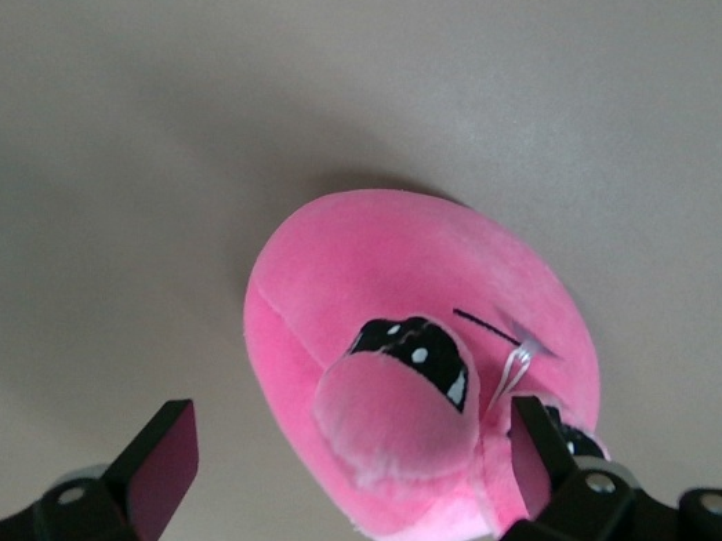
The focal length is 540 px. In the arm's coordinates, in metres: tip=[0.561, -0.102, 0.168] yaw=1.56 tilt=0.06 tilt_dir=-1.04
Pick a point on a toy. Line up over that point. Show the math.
Toy: at (366, 391)
Going straight down, the gripper lands at: (362, 371)
Gap right in the picture ≈ 0.002 m
Gap up in the picture ≈ -0.005 m
Picture right, in the arm's axes = (cos(yaw), sin(yaw)) = (cos(1.56), sin(1.56)) = (0.011, 1.000)
Picture up, in the arm's axes = (-sin(yaw), cos(yaw)) = (-1.000, 0.011)
Move = gap right × picture right + gap up × picture up = 0.002 × (0.011, 1.000) + (-0.005) × (-1.000, 0.011) = (0.005, 0.002) m
Target = tip + move = (0.561, -0.102) + (0.005, 0.002) = (0.566, -0.100) m
Length of the move = √(0.005² + 0.002²) = 0.005 m
Lined up before moving (within 0.02 m)? 0.005 < 0.02, so yes
